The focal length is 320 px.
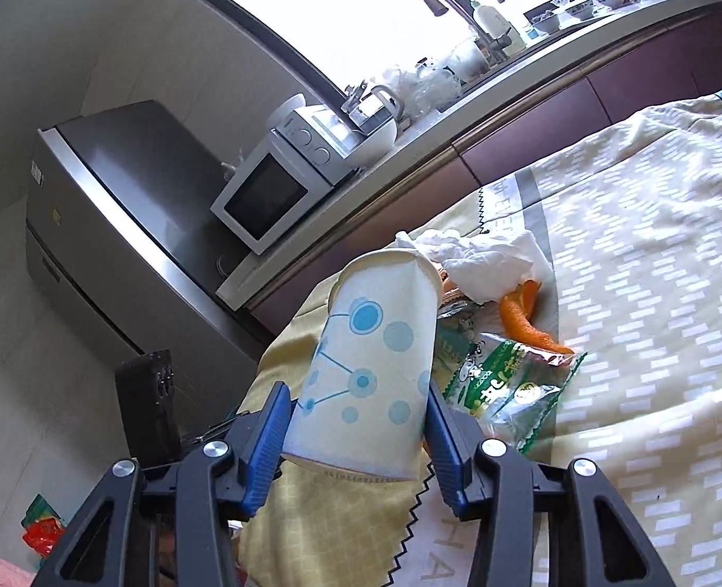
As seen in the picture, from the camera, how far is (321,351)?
0.120 metres

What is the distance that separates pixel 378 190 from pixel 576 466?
2.117 ft

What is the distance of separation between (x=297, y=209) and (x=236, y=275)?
0.958ft

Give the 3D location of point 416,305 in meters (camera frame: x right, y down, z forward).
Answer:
(0.021, 0.004, 0.121)

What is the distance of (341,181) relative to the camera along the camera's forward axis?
892 millimetres

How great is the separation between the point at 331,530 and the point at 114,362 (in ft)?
5.054

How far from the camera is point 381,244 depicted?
2.371 ft

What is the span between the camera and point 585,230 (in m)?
0.205

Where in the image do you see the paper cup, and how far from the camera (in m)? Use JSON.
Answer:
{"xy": [370, 365], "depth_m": 0.106}

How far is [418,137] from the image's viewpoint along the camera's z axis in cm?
57.3

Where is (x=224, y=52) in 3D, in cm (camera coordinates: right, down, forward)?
(-54.5, -99.7, 95.4)

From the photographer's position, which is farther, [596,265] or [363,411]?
[596,265]

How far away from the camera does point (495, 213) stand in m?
0.317

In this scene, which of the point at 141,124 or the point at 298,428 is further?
the point at 141,124

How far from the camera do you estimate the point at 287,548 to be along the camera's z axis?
6.75 inches

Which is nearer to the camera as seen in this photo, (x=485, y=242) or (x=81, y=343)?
(x=485, y=242)

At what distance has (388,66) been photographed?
1007mm

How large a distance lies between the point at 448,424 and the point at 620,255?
0.177 metres
